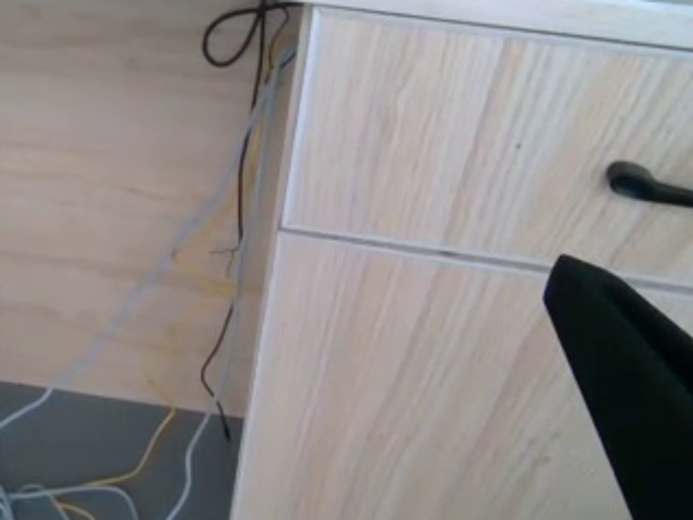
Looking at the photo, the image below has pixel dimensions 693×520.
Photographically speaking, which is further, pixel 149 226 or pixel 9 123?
pixel 149 226

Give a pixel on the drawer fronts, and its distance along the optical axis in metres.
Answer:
(576, 140), 0.385 metres

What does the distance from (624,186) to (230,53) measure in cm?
59.2

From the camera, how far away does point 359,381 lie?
49.9cm

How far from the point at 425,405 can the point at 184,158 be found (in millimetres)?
563

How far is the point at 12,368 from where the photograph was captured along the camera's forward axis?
121.0 centimetres

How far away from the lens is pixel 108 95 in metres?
0.90

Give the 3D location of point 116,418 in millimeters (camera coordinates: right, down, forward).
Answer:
(-396, 276, 1204)

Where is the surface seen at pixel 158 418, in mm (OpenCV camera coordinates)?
(-324, 275, 1213)

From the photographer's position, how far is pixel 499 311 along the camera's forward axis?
45.6 cm

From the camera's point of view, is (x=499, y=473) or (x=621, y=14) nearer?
(x=621, y=14)

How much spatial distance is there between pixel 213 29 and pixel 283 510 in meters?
0.55

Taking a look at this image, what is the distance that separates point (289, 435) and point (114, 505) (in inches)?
27.22

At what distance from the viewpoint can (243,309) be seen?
110.0cm

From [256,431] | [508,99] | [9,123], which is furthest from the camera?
[9,123]

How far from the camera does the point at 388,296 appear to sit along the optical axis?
0.45 m

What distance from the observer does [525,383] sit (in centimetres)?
49.5

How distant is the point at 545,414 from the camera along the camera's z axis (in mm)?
514
